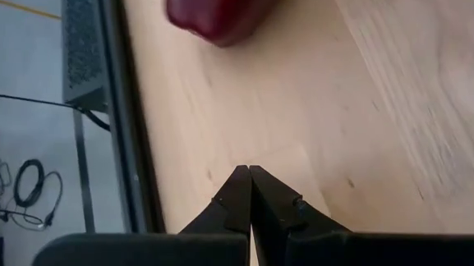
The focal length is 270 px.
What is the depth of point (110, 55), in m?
0.222
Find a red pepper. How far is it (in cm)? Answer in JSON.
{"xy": [219, 10], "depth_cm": 15.1}
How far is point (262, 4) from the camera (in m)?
0.167
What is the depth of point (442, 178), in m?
0.129
